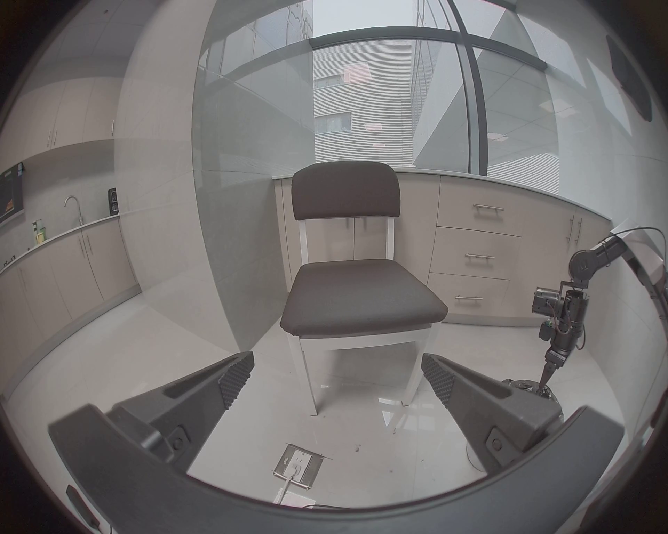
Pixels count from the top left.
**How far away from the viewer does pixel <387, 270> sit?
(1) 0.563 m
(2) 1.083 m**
(1)

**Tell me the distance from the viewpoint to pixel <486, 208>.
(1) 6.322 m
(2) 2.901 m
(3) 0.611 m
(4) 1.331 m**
(3)

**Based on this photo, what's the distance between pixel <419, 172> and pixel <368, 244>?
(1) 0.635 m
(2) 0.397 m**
(2)

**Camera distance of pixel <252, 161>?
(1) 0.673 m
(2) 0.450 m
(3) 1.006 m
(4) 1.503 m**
(1)

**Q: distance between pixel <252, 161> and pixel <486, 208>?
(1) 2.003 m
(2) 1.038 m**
(2)

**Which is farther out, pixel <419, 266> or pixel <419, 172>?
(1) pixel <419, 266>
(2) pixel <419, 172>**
(1)

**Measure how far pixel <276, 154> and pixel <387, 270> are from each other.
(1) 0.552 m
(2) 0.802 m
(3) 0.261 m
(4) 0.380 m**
(2)

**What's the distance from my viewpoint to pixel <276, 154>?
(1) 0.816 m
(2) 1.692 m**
(1)

